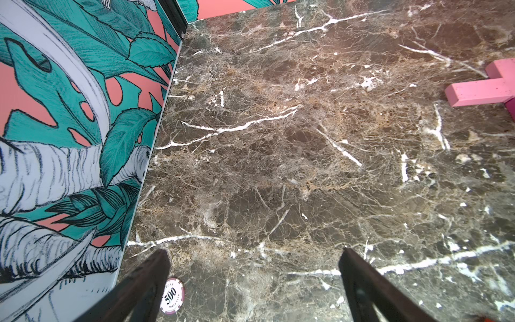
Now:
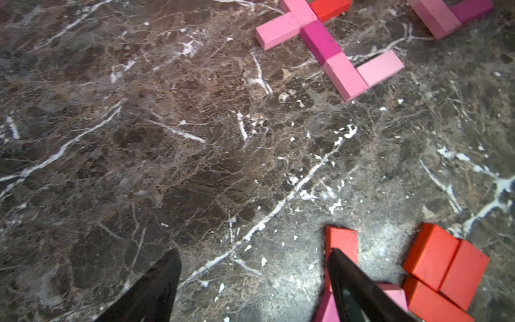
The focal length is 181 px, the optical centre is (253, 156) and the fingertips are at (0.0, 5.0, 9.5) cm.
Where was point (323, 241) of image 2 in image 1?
out of view
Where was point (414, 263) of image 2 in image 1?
out of view
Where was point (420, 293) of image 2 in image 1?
out of view
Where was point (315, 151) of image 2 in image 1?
[492, 230]
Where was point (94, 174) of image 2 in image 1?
[262, 151]
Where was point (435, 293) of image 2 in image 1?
out of view
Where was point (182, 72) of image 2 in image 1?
[356, 100]
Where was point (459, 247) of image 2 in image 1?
out of view
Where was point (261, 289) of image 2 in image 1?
out of view
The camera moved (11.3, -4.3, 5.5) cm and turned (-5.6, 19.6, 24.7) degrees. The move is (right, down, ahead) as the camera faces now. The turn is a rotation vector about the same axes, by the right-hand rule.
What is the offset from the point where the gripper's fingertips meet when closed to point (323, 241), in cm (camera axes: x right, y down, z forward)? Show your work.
Match in image 1: out of view, so can't triangulate
Depth ≈ 21.4 cm
Right of the camera ≈ 8.4 cm
Down from the camera ≈ 9.5 cm
From the fingertips = (right, down, depth) - fingertips = (8.4, 9.5, 21.4) - (0.0, 5.0, 9.5) = (8.4, 4.5, 11.9) cm
Between the fingers? no
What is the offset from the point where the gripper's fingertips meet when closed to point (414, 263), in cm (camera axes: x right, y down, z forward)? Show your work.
Match in image 1: out of view, so can't triangulate
Depth ≈ 19.6 cm
Right of the camera ≈ 17.6 cm
Down from the camera ≈ 11.0 cm
From the fingertips = (right, down, depth) - fingertips = (17.6, 11.0, 19.6) - (0.0, 5.0, 9.5) = (17.6, 6.0, 10.1) cm
Between the fingers? no
